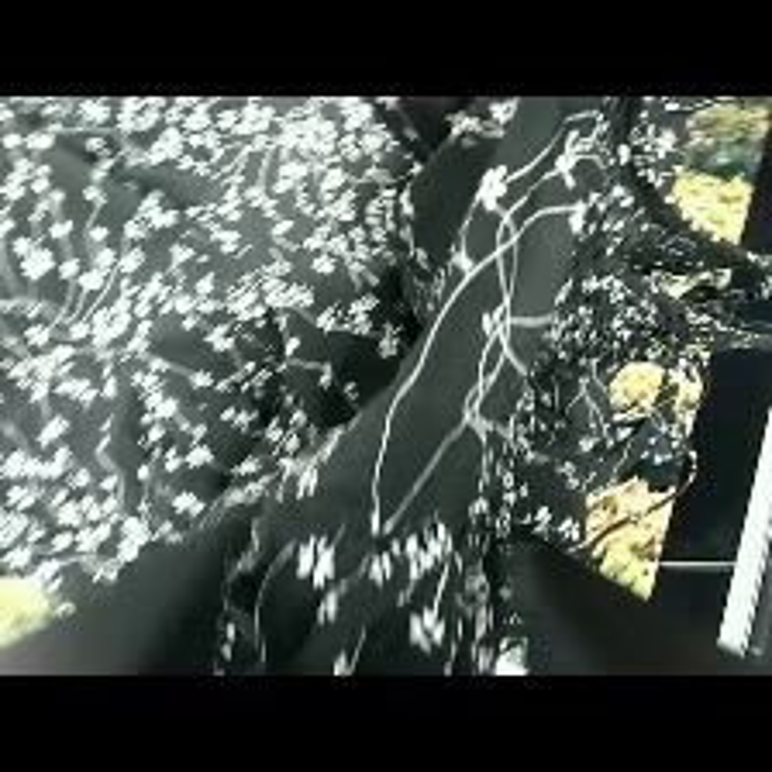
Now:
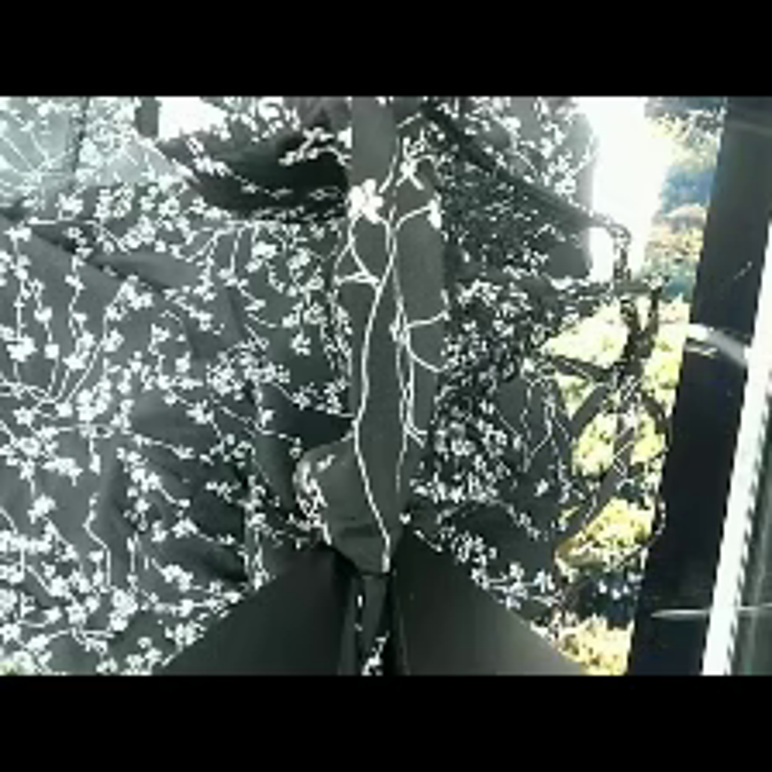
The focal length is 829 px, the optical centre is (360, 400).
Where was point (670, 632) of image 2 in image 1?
[691, 582]
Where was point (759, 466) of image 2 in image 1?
out of view
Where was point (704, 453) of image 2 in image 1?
[740, 402]
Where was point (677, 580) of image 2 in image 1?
[703, 531]
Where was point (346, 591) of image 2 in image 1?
on the gripper
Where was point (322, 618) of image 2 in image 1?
on the gripper
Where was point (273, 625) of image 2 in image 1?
on the gripper
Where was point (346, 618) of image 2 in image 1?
on the gripper
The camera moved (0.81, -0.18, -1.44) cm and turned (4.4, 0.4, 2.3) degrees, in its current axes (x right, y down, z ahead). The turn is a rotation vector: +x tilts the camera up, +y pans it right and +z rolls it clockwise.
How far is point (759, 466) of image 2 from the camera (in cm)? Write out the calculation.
Same point in image 1: out of view, so can't triangulate
Depth ≈ 39.7 cm
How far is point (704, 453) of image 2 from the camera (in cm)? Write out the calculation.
Same point in image 1: (740, 402)
Lens distortion: small
Without the rotation = (740, 402) rotated by (-4.4, -0.4, -2.3) degrees = (735, 451)
Shift in x = 735 - 704 = 31 px
Pixels from centre = 735 - 360 = 375 px
Depth = (focal length · move right - pixels from centre · move ahead) / shift = (829 · 0.81 - 375 · (-1.44)) / 31 = (671.49 - (-540)) / 31 = 1211.49 / 31 = 39.1 cm
